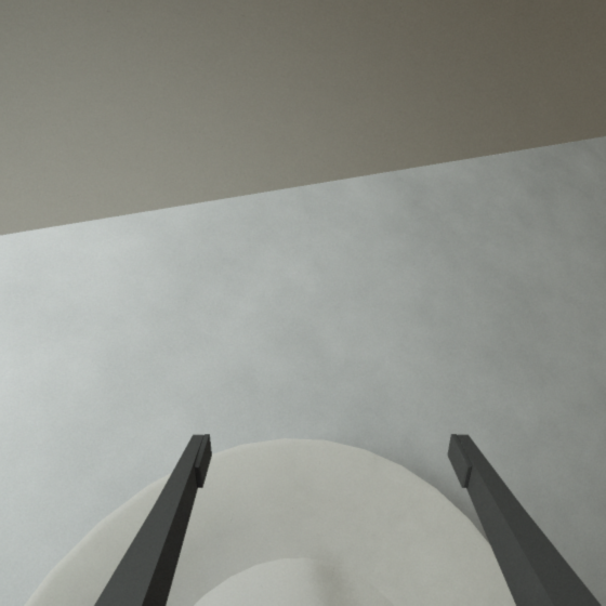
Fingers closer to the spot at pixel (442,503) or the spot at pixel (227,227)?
the spot at pixel (442,503)

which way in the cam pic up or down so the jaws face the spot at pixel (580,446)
down

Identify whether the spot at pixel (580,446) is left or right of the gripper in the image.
right

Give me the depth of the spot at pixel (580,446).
around 27.5 cm

